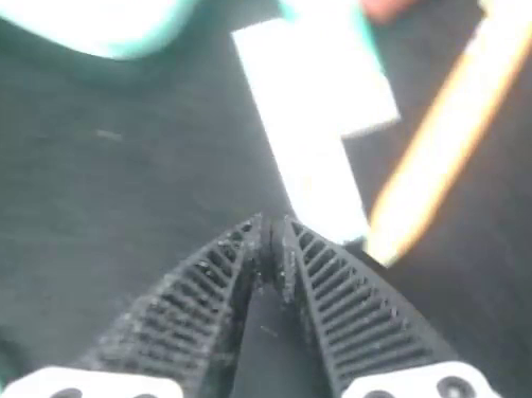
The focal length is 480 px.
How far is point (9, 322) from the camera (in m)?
0.134
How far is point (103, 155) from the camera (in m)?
0.143
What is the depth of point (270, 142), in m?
0.150
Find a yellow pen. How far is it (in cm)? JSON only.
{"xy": [471, 100], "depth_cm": 15.3}
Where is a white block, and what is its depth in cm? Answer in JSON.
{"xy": [312, 121], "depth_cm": 14.4}
